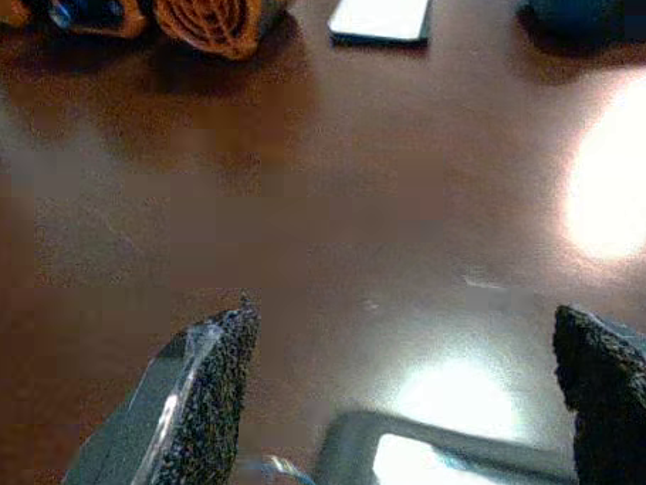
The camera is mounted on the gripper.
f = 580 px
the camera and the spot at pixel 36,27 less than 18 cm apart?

No.

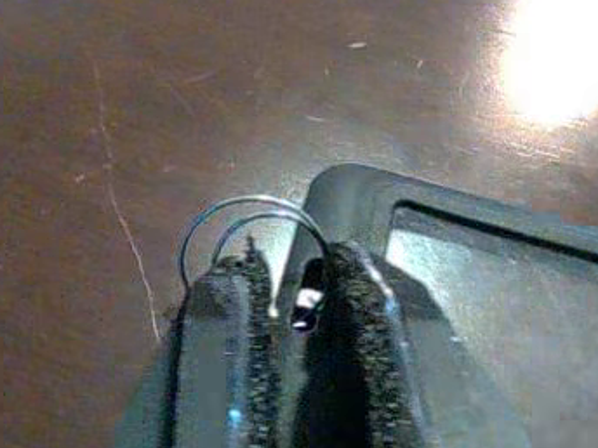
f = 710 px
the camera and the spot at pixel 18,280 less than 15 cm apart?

Yes.

